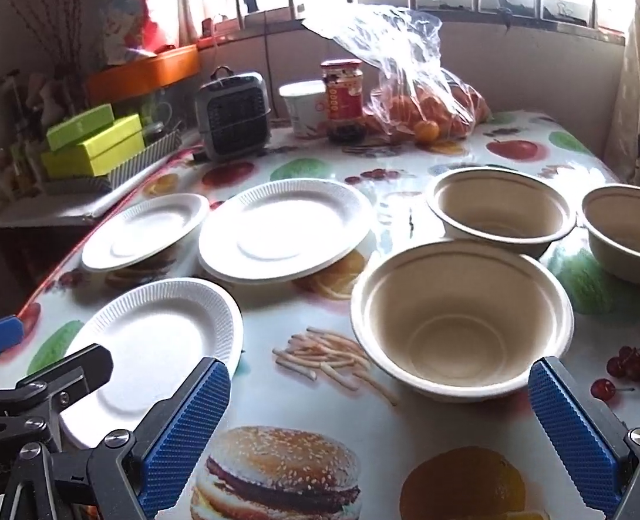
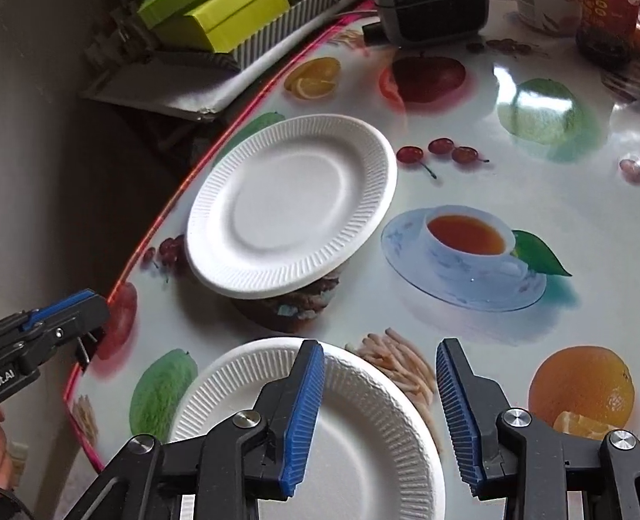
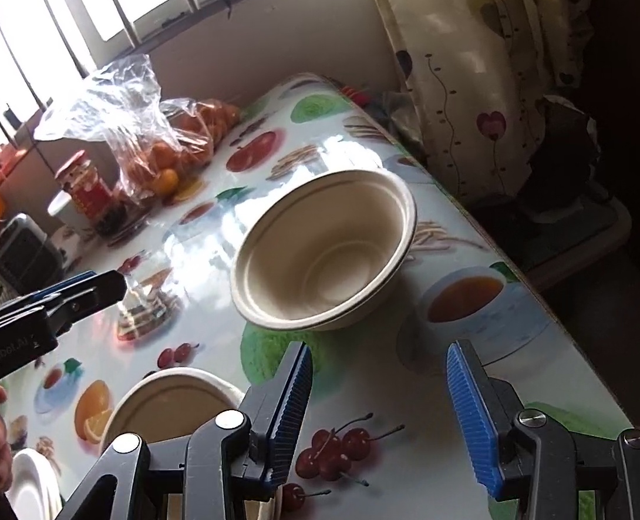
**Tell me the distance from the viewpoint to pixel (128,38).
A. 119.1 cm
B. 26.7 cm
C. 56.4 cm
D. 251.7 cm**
C.

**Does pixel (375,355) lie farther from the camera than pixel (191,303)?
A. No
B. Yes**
A.

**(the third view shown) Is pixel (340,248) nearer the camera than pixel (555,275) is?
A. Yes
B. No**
A.

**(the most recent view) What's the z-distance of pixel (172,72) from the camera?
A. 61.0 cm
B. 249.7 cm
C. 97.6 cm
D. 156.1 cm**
A.

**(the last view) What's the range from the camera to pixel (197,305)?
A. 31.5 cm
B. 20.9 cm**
A.

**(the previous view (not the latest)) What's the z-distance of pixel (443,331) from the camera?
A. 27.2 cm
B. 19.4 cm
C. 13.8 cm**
B.

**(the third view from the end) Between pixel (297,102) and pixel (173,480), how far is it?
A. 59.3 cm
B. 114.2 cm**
A.

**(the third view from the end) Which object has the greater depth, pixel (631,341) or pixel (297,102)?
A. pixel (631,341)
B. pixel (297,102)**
B.

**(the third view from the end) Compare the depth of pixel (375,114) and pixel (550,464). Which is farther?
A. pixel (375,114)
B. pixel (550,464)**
A.

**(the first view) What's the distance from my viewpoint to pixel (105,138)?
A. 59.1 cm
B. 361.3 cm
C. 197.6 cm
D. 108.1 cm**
A.

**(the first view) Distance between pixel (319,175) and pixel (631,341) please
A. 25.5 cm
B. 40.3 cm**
B.

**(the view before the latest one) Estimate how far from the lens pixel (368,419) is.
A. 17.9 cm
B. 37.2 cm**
A.

